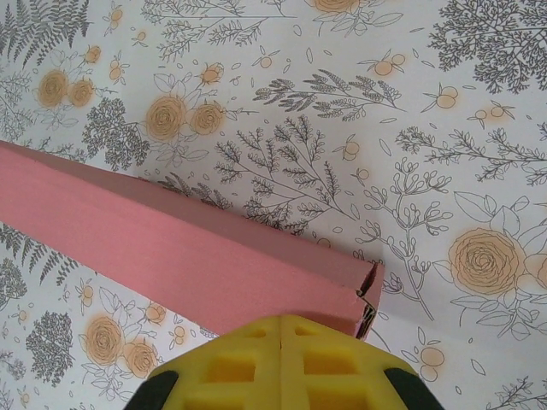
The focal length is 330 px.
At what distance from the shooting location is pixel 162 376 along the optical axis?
0.202 feet

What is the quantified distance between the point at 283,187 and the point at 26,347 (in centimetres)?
28.2

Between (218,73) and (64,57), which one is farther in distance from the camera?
(64,57)

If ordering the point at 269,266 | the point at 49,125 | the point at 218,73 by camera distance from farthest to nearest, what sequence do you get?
the point at 49,125, the point at 218,73, the point at 269,266

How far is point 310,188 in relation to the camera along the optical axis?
237 millimetres

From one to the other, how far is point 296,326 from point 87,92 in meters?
0.331

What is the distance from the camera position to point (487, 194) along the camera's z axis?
202 mm

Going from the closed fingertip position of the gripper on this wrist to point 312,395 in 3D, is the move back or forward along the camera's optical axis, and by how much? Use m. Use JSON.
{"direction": "back", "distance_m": 0.036}

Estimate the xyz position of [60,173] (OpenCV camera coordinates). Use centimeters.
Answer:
(-8.4, -1.2, 12.8)

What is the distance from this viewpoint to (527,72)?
0.666ft

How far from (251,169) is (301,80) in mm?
76

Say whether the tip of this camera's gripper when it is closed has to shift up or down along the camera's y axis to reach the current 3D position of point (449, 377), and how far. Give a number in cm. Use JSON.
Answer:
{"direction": "down", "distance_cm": 6.7}

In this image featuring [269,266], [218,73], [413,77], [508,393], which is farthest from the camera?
[218,73]

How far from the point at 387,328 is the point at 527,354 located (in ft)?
0.246

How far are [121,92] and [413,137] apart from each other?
0.255m

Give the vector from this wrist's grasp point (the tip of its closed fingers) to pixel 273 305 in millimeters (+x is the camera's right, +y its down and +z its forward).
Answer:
(-2, -6, 3)

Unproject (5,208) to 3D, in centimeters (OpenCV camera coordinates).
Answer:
(-11.0, 0.2, 13.4)

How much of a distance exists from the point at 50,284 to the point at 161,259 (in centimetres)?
26.4

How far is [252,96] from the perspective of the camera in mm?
261

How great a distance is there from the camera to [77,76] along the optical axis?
32.7cm

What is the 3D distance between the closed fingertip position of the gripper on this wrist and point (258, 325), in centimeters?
1.2

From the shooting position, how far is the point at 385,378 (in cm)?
5.9

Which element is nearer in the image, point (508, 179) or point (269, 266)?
point (269, 266)

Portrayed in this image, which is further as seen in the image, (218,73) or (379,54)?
(218,73)

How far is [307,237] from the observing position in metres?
0.233

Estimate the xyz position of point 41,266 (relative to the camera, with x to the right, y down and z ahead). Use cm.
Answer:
(-22.0, 5.8, 31.0)

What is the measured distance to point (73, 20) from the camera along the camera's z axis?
0.339 meters
